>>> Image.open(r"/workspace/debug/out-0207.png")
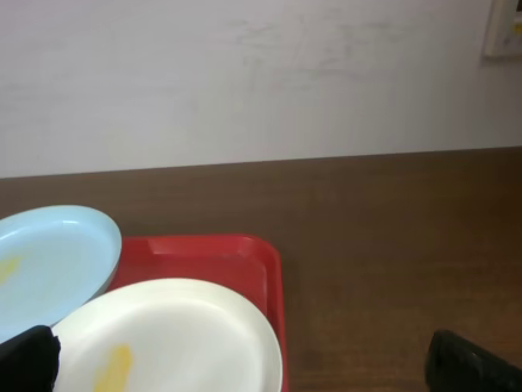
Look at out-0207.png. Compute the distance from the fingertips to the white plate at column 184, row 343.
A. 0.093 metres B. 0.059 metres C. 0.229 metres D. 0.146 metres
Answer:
C. 0.229 metres
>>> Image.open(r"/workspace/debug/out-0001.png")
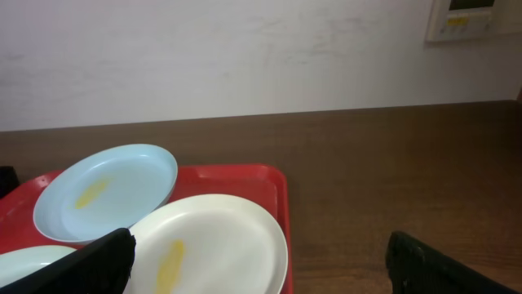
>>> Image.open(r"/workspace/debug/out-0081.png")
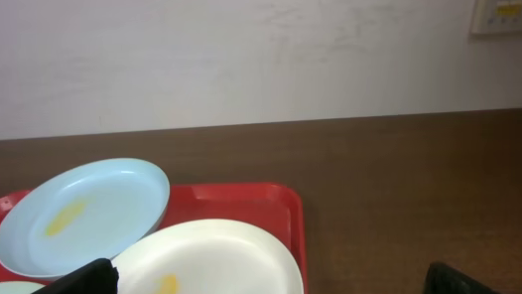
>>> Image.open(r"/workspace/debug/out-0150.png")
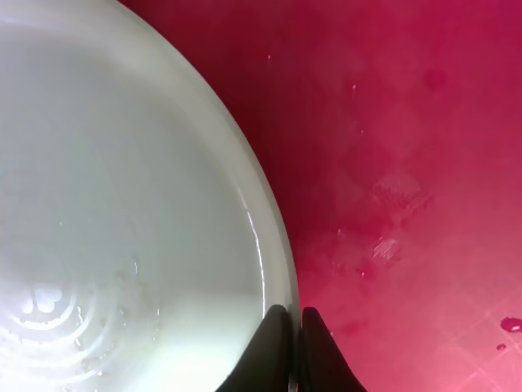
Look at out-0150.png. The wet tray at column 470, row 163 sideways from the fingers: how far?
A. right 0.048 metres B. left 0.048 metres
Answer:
A. right 0.048 metres
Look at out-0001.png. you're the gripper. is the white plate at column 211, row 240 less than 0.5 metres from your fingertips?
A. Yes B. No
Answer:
A. Yes
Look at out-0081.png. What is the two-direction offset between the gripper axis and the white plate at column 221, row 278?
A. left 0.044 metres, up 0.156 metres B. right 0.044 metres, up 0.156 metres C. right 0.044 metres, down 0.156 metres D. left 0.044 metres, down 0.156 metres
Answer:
D. left 0.044 metres, down 0.156 metres
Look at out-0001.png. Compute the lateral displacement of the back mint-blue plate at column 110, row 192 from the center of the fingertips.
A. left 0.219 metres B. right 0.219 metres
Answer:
A. left 0.219 metres
